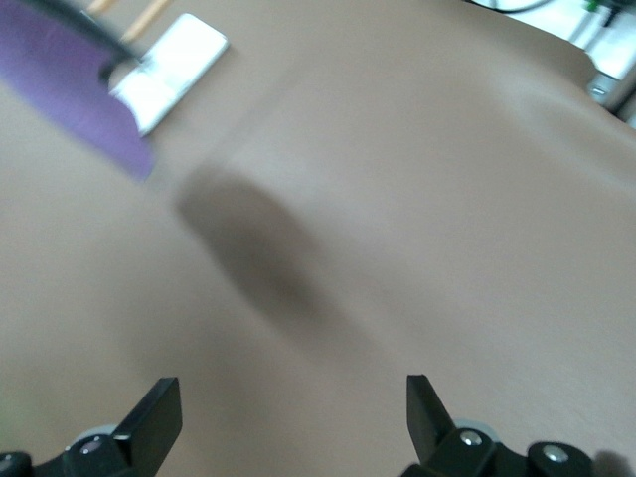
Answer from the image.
The camera sees the point at 22,301 at a depth of 56.0 centimeters.
The camera sees the point at 57,409 at a depth of 49.7 centimeters.
The camera sees the point at 560,343 at a depth of 38.3 centimeters.
The camera sees the point at 279,283 at a depth of 47.0 centimeters.
The camera sees the point at 618,186 at a depth of 40.9 centimeters.
The camera sees the point at 331,145 at a depth of 50.5 centimeters.
